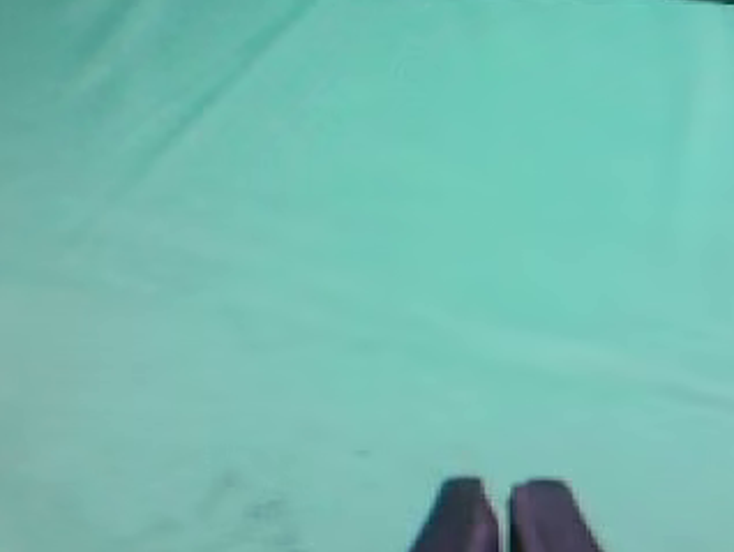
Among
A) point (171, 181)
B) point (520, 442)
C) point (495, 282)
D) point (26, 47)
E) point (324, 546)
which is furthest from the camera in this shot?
point (26, 47)

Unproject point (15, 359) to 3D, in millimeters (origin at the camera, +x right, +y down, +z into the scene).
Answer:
(-124, 29, 426)

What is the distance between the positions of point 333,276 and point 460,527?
0.359m

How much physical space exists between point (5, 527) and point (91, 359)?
0.254 feet

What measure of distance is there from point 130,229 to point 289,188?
0.070 m

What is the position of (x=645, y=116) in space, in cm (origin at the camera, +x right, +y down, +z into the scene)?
(13.9, -8.0, 55.4)

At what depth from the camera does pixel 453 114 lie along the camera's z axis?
56.2cm

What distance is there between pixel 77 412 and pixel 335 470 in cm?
9.3

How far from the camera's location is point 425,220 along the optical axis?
1.604 ft

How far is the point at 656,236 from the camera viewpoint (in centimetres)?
47.3

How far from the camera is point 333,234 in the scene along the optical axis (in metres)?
0.482

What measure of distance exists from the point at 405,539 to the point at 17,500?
0.121 m

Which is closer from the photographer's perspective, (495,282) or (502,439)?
(502,439)

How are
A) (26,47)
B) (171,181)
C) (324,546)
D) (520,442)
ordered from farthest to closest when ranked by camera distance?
(26,47), (171,181), (520,442), (324,546)

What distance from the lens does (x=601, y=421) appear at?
38.6cm

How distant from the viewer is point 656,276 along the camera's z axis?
0.452 m

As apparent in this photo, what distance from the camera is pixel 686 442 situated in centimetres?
37.6

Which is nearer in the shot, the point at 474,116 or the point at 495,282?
the point at 495,282

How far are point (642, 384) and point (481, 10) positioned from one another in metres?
0.328

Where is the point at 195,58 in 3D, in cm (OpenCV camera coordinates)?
(-9.1, -11.6, 61.7)

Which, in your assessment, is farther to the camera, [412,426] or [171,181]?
[171,181]

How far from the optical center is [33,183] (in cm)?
52.3

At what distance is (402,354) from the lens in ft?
1.376
